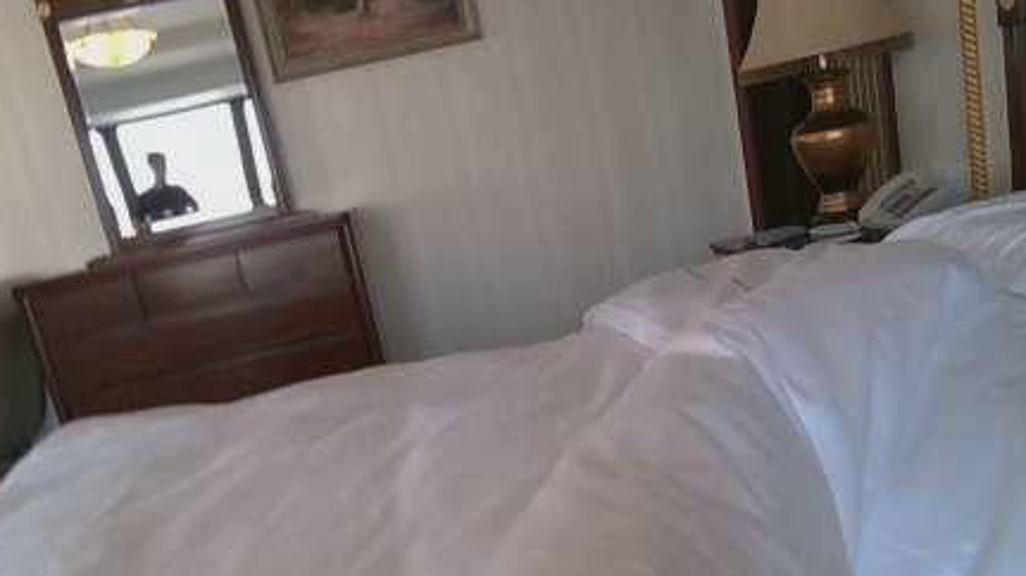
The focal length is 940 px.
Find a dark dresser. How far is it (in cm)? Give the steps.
Pixel: (232, 312)
Edge pixels: (41, 358), (362, 278)
Size in the image = √((362 - 41)² + (358 - 278)²) = 331 px
True size ≈ 111.9 cm
Distance = focal length × true size / size in the image = 940 × 111.9 / 331 = 317.8 cm
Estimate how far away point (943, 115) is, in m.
2.300
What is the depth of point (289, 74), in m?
3.460
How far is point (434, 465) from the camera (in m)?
1.081
